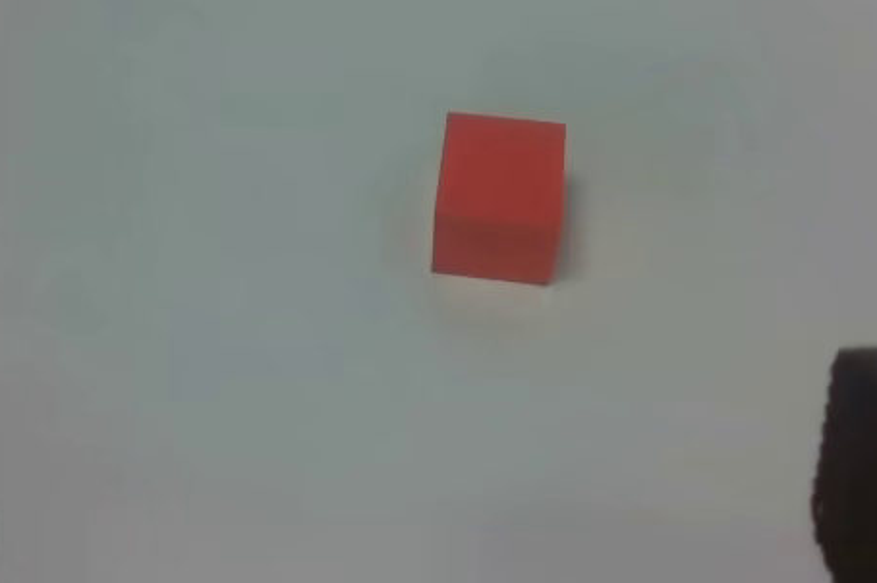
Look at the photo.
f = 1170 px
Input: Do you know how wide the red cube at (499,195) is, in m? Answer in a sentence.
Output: To grasp the red cube at (499,195), the gripper must open about 0.041m.
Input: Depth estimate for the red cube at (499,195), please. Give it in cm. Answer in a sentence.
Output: In camera coordinates, the red cube at (499,195) has a depth of 37.3cm.
